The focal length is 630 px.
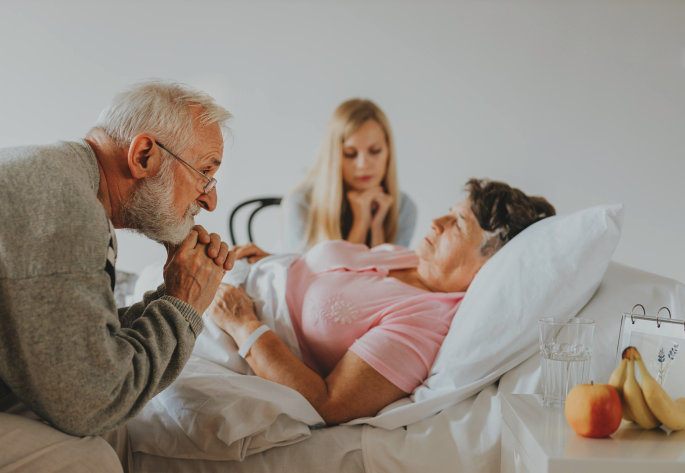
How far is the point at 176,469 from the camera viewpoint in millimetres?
1255

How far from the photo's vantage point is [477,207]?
5.67ft

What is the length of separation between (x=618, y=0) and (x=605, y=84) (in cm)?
52

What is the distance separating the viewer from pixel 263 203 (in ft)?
10.7

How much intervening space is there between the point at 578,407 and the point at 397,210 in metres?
2.25

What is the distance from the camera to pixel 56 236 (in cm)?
91

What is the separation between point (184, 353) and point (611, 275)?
0.98m

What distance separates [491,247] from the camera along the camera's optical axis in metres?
1.73

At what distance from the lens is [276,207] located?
4.21 metres

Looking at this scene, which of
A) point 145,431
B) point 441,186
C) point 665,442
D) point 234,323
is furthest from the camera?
point 441,186

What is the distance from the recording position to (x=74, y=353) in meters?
0.89

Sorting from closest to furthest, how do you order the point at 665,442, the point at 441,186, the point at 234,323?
the point at 665,442
the point at 234,323
the point at 441,186

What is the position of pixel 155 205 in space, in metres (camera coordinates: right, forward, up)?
(-0.36, 1.20, 0.06)

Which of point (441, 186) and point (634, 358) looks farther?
point (441, 186)

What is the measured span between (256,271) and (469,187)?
66cm

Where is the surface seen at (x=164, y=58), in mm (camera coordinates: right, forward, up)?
(-1181, 4148, 1181)

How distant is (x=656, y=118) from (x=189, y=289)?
3590 mm

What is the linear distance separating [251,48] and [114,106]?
312 cm

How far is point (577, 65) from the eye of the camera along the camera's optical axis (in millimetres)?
3932

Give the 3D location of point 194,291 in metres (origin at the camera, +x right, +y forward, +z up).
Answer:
(-0.28, 1.17, -0.10)

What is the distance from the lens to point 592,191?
3914 millimetres

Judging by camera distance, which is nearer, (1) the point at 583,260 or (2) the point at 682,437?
(2) the point at 682,437

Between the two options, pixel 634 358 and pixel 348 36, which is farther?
pixel 348 36
